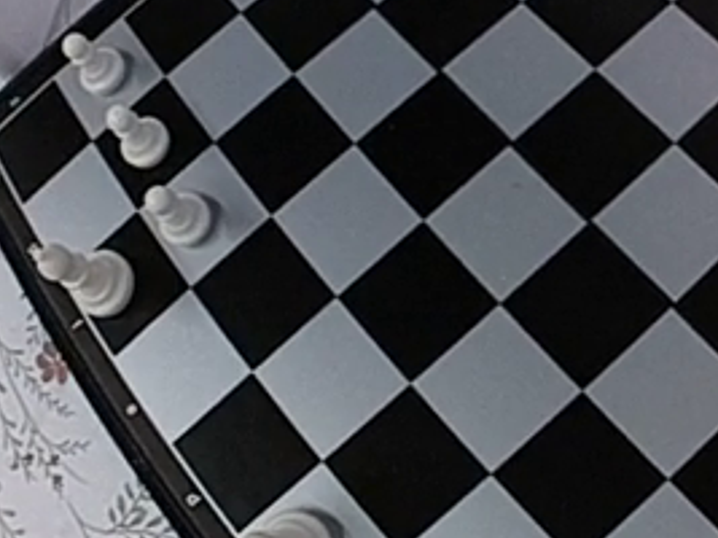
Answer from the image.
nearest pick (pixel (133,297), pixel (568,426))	Pixel (568,426).
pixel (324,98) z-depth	267 millimeters.
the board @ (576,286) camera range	234 millimeters.
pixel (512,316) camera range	237 millimeters.
